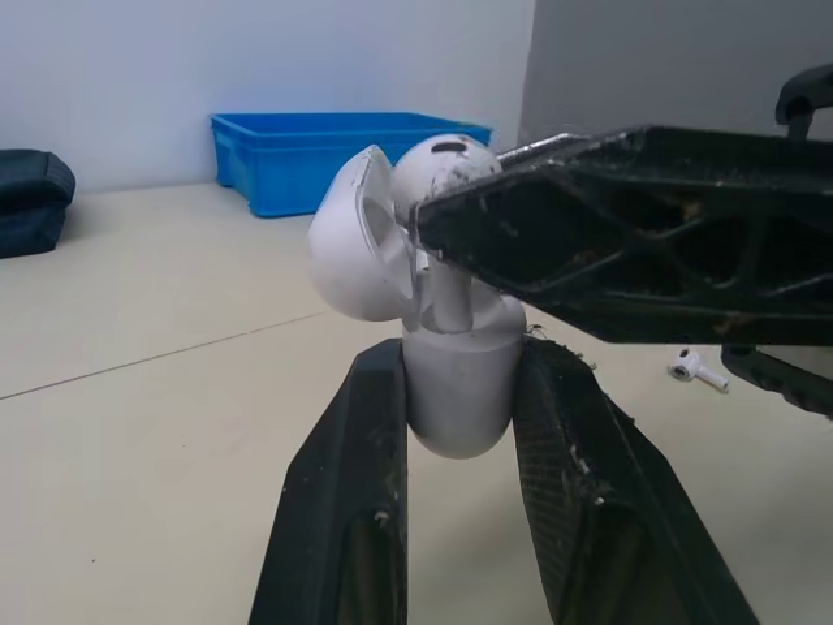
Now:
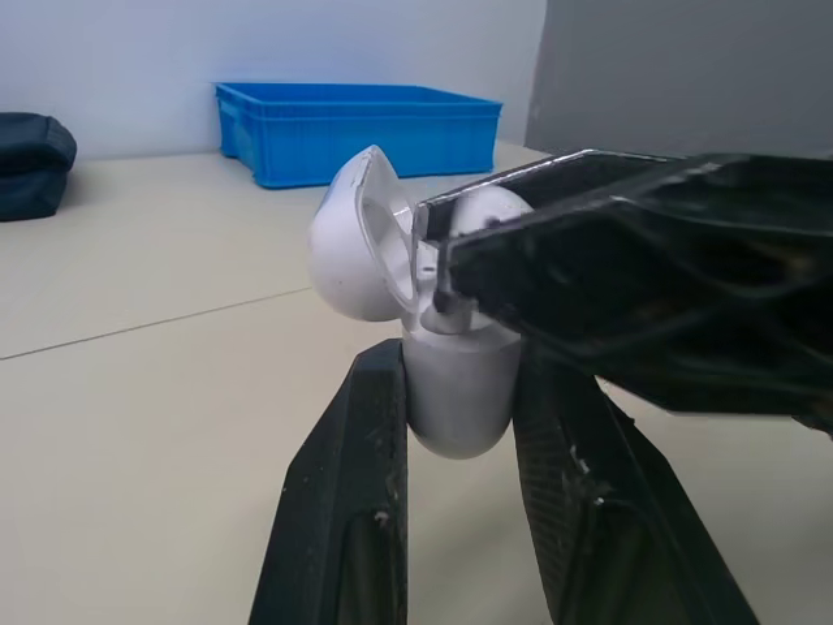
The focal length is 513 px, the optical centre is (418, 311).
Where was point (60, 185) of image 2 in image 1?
[59, 220]
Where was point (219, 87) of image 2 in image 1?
[214, 119]
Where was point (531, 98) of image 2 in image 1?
[521, 120]
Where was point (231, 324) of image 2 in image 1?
[230, 356]
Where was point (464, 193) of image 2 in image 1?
moved
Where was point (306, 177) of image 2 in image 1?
[299, 206]
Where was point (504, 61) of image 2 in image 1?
[493, 86]
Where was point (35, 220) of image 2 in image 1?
[35, 255]
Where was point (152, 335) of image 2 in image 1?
[153, 368]
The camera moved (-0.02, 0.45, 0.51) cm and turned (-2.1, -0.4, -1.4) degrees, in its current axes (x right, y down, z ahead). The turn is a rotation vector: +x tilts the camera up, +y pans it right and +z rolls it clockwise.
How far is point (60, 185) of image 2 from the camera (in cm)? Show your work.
Match in image 1: (59, 220)
Lens distortion: small
With the camera's turn undone = (59, 220) rotated by (2.1, 0.4, 1.4) degrees = (64, 192)
Shift in y = 192 - 185 = 7 px, too small to triangulate
Depth ~ 40.8 cm
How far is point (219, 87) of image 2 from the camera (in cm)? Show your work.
Match in image 1: (214, 119)
Lens distortion: small
With the camera's turn undone = (214, 119) rotated by (2.1, 0.4, 1.4) degrees = (220, 93)
Shift in y = 93 - 87 = 6 px, too small to triangulate
Depth ~ 55.7 cm
